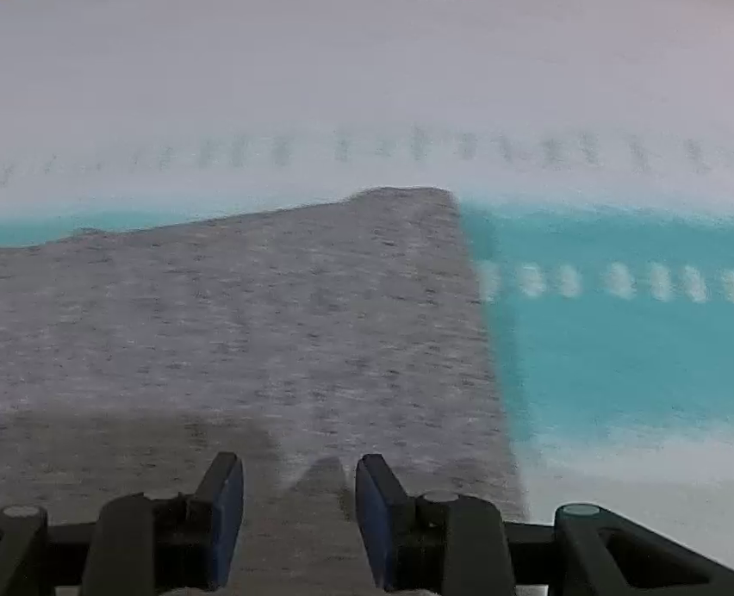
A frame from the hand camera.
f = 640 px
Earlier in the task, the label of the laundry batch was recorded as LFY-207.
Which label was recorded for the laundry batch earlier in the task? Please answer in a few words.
Batch label LFY-207

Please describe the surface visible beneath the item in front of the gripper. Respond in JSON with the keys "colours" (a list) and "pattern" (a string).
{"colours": ["white", "teal"], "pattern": "broad bands with rows of small dashes"}

The spot at pixel (127,369) from the spot at pixel (646,172), distance?
21.5cm.

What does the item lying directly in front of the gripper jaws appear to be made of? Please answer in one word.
Fabric

Given the spot at pixel (646,172) and the spot at pixel (139,153), return the one farther from the camera.
The spot at pixel (139,153).

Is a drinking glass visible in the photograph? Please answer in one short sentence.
No, there is no drinking glass visible in the photograph.

Along the viewing direction, how far away is the spot at pixel (524,440)?
19.1cm.

What distance is the spot at pixel (127,369) from the camera at?
19.7cm.

